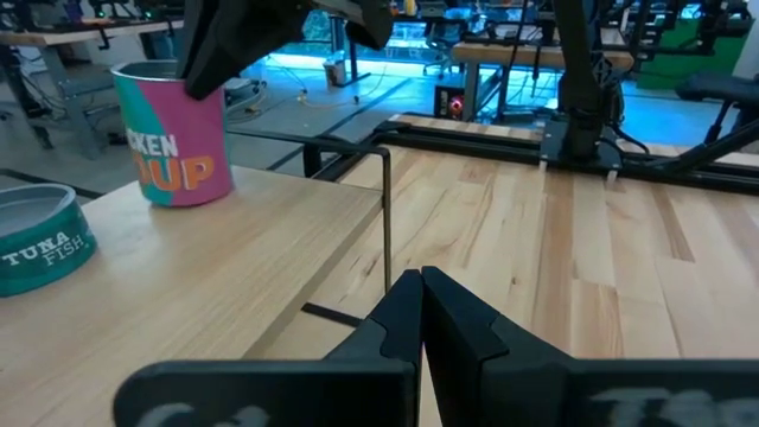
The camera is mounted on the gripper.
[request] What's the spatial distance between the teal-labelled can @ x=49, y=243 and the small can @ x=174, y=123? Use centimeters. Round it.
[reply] 9 cm
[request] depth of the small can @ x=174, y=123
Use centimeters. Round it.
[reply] 23 cm
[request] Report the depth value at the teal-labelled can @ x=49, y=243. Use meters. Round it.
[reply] 0.20 m
